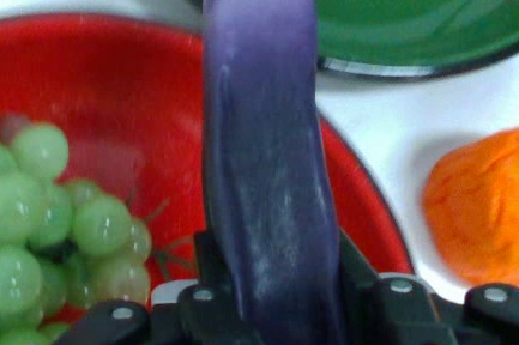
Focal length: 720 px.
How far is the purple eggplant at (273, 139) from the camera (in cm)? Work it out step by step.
Actual size ≈ 2.7 cm
Edges: (205, 146), (319, 135)
Size in pixels = sqrt((319 - 205)^2 + (146 - 135)^2) = 115 px
Depth = focal length * actual size / size in pixels = 720 * 2.7 / 115 = 16.9 cm
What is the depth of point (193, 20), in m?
0.303
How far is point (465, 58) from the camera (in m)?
0.277
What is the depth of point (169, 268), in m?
0.277
